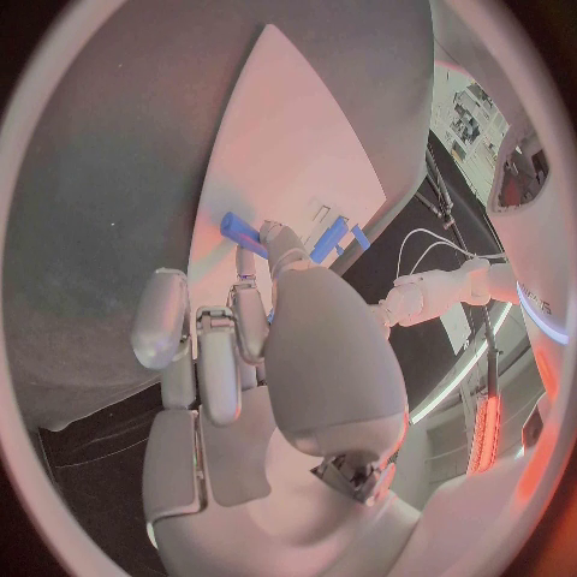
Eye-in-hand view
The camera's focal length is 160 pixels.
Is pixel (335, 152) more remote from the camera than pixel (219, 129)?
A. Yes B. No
A
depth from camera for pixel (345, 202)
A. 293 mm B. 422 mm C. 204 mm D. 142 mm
C
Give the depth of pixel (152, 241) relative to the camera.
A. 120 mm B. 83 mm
B
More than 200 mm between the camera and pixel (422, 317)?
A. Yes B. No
A
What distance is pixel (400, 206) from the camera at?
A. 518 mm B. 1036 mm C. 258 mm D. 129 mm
A
